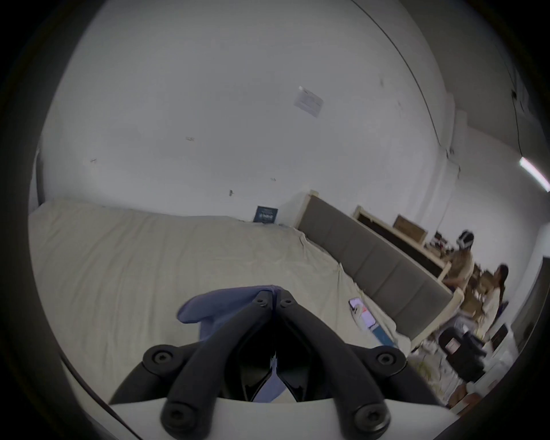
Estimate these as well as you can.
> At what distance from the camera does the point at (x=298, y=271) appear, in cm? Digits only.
76.8
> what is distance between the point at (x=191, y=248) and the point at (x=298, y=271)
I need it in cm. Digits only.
51.9
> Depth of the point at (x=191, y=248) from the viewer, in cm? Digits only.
67.0
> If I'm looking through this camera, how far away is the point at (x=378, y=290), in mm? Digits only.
648
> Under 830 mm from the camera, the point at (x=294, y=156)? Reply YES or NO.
NO
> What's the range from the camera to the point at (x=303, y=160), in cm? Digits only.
115.7
